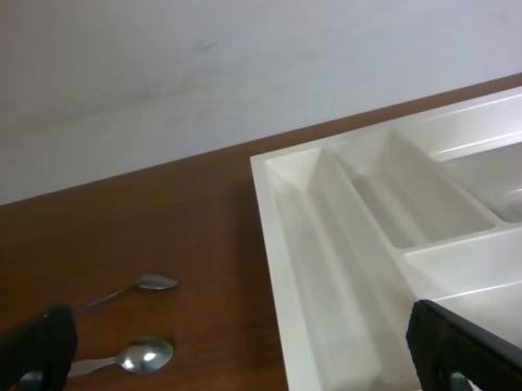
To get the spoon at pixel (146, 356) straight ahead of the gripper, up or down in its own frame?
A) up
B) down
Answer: B
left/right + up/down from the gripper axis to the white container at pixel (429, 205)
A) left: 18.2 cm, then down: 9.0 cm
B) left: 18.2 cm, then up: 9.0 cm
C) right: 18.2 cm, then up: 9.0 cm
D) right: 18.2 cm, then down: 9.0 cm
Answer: D
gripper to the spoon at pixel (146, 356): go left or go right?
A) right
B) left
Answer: B
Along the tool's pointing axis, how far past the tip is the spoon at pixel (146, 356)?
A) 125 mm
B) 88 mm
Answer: A
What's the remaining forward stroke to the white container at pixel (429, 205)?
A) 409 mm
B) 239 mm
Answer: B
